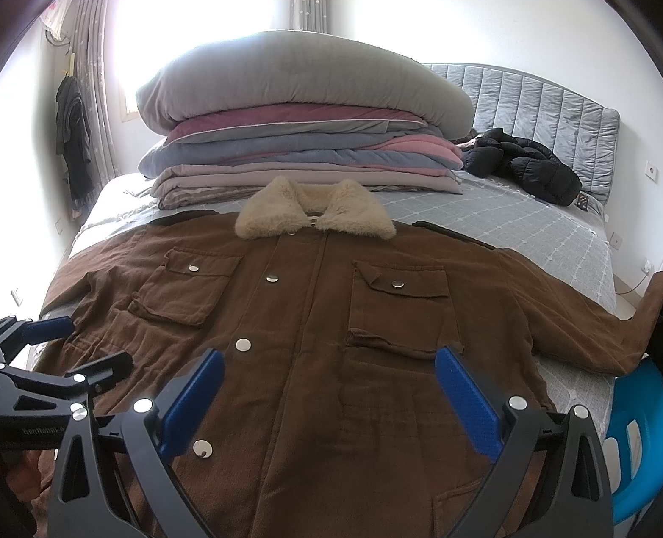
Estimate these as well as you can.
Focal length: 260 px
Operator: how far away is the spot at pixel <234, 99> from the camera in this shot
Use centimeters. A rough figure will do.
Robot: 53
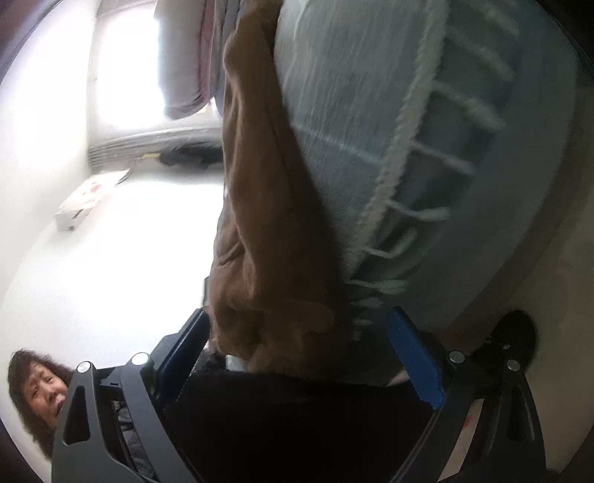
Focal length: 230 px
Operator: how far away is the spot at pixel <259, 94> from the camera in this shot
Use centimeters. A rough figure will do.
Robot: 10
